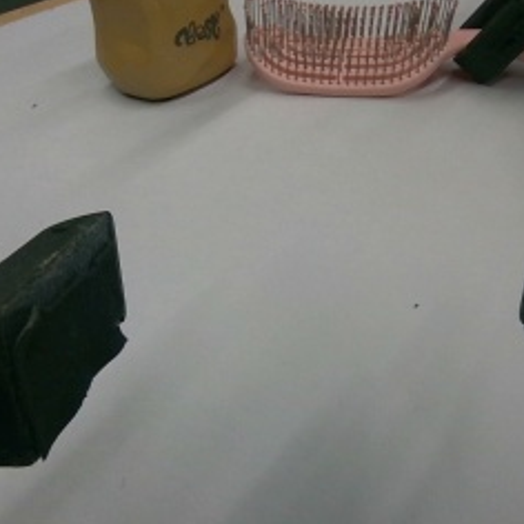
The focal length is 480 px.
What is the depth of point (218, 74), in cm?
29.1
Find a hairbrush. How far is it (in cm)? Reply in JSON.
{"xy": [334, 52], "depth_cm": 27.3}
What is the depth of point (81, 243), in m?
0.084
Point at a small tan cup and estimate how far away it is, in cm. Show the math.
Position in the image: (165, 29)
Edge pixels: (96, 45), (236, 45)
Size in pixels = 236 - 96 = 140 px
Actual size ≈ 8.0 cm
Distance from the camera = focal length × actual size / size in pixels = 480 × 8.0 / 140 = 27.4 cm
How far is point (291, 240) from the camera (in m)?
0.192
